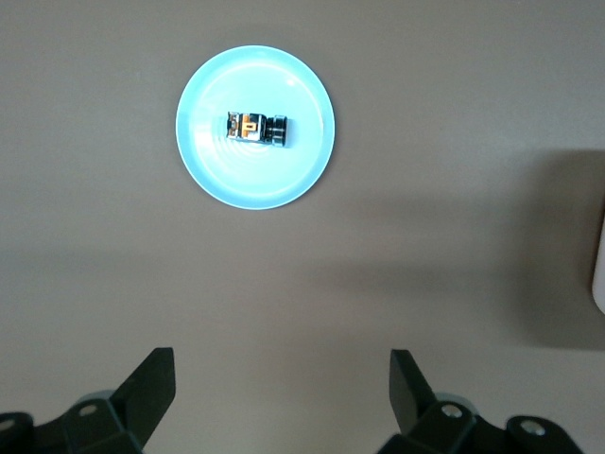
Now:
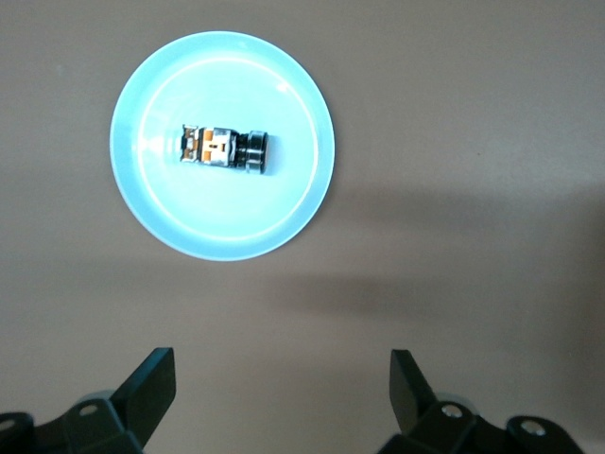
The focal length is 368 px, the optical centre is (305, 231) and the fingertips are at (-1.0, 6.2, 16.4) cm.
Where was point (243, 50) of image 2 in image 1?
[267, 58]
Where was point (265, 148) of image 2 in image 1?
[285, 127]
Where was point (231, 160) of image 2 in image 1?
[262, 135]
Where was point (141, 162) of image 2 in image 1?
[195, 140]
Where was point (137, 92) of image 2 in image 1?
[193, 90]
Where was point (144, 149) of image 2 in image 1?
[197, 131]
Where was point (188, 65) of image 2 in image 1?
[229, 70]
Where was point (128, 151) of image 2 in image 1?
[187, 133]
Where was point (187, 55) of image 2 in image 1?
[227, 63]
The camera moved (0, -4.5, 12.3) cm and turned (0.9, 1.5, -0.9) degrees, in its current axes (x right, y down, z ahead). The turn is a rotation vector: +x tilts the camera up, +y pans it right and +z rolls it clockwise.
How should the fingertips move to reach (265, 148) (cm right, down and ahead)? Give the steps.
Match in image 1: (285, 127)
Lens distortion: small
With the camera's turn undone = (285, 127) rotated by (-0.9, -1.5, 0.9) degrees = (277, 133)
Parallax in y = 133 - 148 = -15 px
Pixels from centre = 133 - 231 = -98 px
Depth = (focal length * move down - pixels from centre * move ahead) / parallax = (368 * (-4.5) - (-98) * 12.3) / (-15) = (-1656 - (-1205.4)) / (-15) = -450.6 / (-15) = 30.0 cm
Right of the camera = (x - centre x) * depth / focal length = (265 - 305) * 30.0 / 368 = -3.3 cm
Down from the camera = (y - centre y) * depth / focal length = (148 - 231) * 30.0 / 368 = -6.8 cm
From the fingertips = (right, down, depth) - fingertips = (-3.3, -6.8, 30.0) - (-1.0, 6.2, 16.4) = (-2.3, -13.0, 13.6) cm
Would the fingertips close on that exact spot? no
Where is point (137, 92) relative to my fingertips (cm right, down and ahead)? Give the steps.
Match in image 1: (193, 90)
Lens distortion: small
With the camera's turn undone = (193, 90) rotated by (-0.9, -1.5, 0.9) degrees = (185, 94)
Parallax in x = 185 - 137 = 48 px
Pixels from centre = 185 - 305 = -120 px
Depth = (focal length * move right - pixels from centre * move ahead) / parallax = (368 * 0 - (-120) * 12.3) / 48 = (0 - (-1476)) / 48 = 1476 / 48 = 30.8 cm
Right of the camera ~ -14.2 cm
Down from the camera ~ -11.8 cm
From the fingertips = (right, down, depth) - fingertips = (-14.2, -11.8, 30.8) - (-1.0, 6.2, 16.4) = (-13.2, -18.0, 14.4) cm
Would the fingertips close on that exact spot? no
